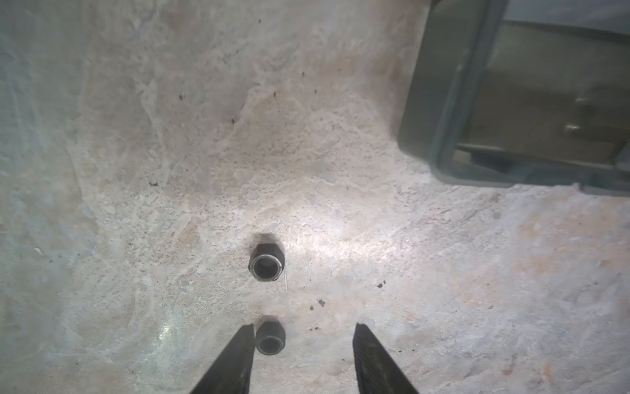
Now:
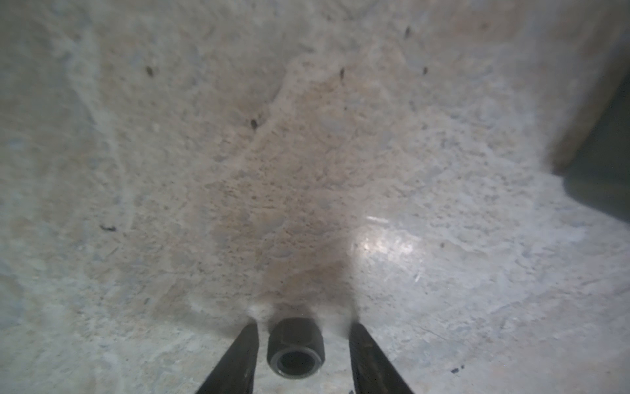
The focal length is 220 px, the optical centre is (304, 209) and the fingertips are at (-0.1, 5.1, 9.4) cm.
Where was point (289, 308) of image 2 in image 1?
[261, 236]
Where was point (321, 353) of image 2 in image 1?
[281, 261]
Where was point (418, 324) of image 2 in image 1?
[345, 246]
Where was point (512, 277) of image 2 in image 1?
[396, 209]
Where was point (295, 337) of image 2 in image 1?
[263, 249]
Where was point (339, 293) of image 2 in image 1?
[291, 224]
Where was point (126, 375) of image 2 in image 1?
[156, 295]
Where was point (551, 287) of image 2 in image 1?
[423, 215]
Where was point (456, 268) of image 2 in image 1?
[360, 204]
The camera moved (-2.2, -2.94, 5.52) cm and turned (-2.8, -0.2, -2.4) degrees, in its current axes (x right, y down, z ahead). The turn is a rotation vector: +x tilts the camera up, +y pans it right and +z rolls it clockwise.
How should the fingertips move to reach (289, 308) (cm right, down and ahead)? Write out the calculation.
In image 1: (261, 236)
Lens distortion: small
Without the rotation = (261, 236) rotated by (2.8, 0.2, 2.4) degrees = (261, 223)
Disparity in y = 223 - 308 = -85 px
Pixels from centre = 223 - 209 = 14 px
Depth = (focal length * move down - pixels from centre * move ahead) / disparity = (220 * (-2.94) - 14 * 5.52) / (-85) = (-646.8 - 77.28) / (-85) = -724.08 / (-85) = 8.5 cm
Right of the camera ≈ -0.6 cm
Down from the camera ≈ 3.6 cm
Offset = (right, down, depth) - fingertips = (-0.6, 3.6, 8.5) - (-0.1, 5.1, 9.4) = (-0.5, -1.5, -0.9) cm
Would the fingertips close on that exact spot? maybe
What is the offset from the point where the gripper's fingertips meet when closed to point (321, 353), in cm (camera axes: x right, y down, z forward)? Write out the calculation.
In image 1: (281, 261)
Lens distortion: small
Without the rotation = (281, 261) rotated by (2.8, 0.2, 2.4) degrees = (280, 249)
Disparity in y = 249 - 353 = -104 px
Pixels from centre = 249 - 209 = 40 px
Depth = (focal length * move down - pixels from centre * move ahead) / disparity = (220 * (-2.94) - 40 * 5.52) / (-104) = (-646.8 - 220.8) / (-104) = -867.6 / (-104) = 8.3 cm
Right of the camera ≈ 0.7 cm
Down from the camera ≈ 5.1 cm
Offset = (right, down, depth) - fingertips = (0.7, 5.1, 8.3) - (-0.1, 5.1, 9.4) = (0.8, 0.0, -1.1) cm
Would the fingertips close on that exact spot? yes
